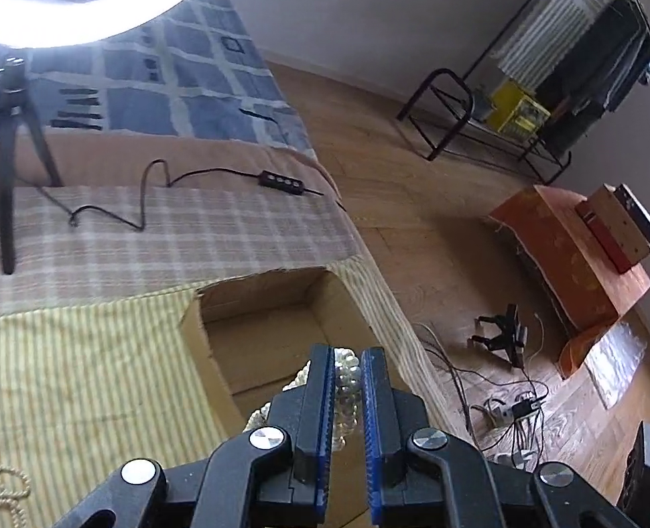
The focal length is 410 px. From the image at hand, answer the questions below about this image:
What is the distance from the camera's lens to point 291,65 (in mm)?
1726

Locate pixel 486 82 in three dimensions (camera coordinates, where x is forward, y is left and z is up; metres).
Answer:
(2.005, -0.885, 1.003)

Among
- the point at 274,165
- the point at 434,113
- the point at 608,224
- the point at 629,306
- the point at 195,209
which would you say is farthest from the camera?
the point at 434,113

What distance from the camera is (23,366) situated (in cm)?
27.6

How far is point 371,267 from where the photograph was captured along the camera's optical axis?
625 mm

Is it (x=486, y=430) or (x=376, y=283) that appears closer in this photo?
(x=376, y=283)

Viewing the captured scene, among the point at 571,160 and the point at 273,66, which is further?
the point at 571,160

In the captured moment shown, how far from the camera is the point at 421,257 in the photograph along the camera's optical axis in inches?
51.50

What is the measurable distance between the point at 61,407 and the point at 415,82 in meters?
2.254

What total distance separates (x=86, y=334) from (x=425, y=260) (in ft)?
3.699

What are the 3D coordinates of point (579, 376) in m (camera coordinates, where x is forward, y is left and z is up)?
(1.409, -1.032, -0.468)

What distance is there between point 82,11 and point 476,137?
2.563 m

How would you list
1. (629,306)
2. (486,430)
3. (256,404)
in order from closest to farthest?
(256,404)
(486,430)
(629,306)

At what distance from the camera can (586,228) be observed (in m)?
1.605

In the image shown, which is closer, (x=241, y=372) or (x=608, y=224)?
(x=241, y=372)

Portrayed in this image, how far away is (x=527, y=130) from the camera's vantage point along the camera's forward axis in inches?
81.18

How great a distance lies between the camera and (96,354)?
0.322 meters

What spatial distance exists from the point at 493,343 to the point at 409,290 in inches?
11.93

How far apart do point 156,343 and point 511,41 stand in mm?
1877

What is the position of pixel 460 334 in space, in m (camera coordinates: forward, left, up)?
(1.166, -0.400, -0.211)

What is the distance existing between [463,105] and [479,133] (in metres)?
0.586

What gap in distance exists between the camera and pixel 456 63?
6.776 ft

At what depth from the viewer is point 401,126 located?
6.379 feet
